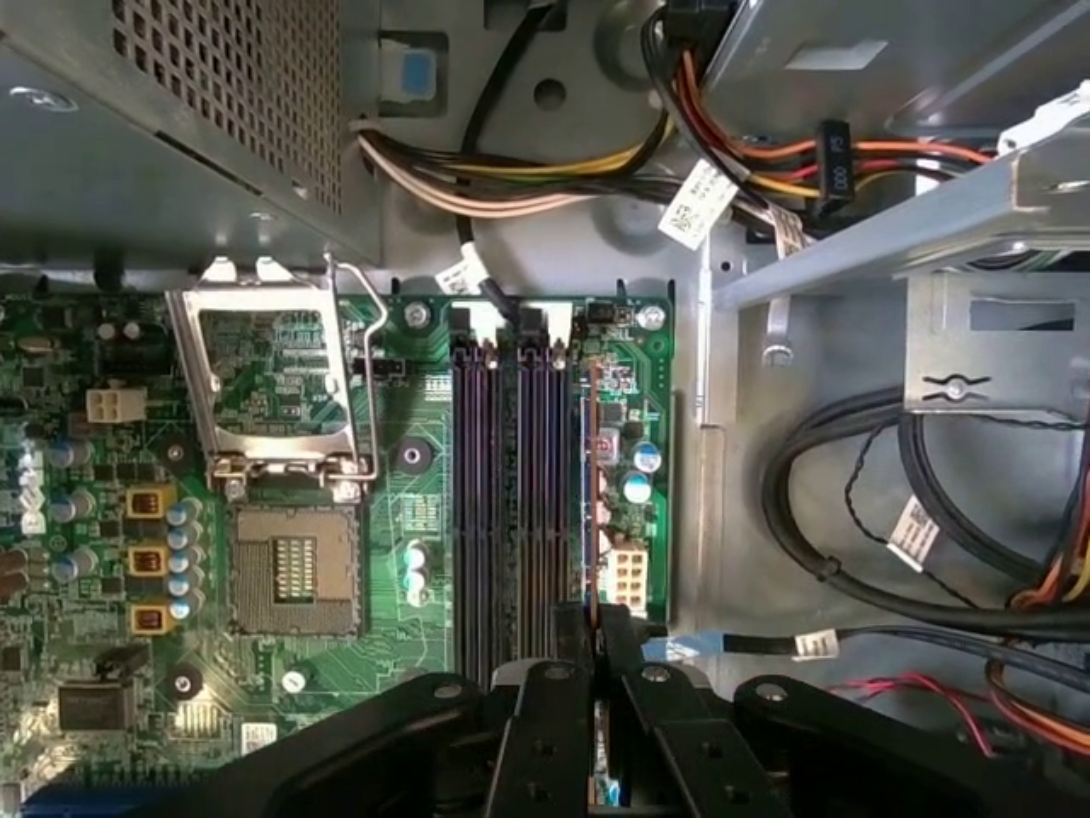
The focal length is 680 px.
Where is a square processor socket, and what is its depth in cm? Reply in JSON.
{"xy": [293, 571], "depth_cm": 21.3}
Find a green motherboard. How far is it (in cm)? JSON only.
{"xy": [411, 513], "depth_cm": 21.3}
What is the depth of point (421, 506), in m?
0.213
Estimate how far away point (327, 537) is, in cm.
21.1
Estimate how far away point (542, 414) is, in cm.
20.5
